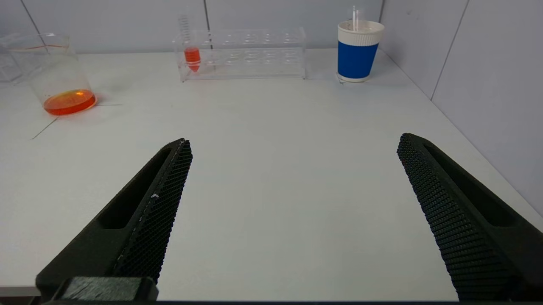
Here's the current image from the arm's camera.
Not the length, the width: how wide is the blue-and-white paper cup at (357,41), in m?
0.063 meters
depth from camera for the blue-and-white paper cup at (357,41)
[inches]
17.7 inches
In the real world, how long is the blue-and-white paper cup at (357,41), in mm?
108 millimeters
